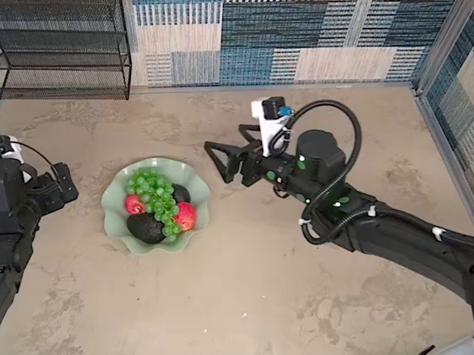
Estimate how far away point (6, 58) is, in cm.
115.4
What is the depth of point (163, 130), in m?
1.148
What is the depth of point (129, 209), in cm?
95.8
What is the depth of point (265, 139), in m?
0.726
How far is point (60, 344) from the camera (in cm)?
82.7
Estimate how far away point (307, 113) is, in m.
0.701
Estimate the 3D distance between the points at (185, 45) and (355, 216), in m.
0.694
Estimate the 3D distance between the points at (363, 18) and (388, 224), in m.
0.692
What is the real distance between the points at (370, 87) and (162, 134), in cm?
60.4
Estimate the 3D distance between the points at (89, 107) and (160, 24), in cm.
29.2
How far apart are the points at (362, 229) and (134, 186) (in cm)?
48.7
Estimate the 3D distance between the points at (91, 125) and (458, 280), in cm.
88.2
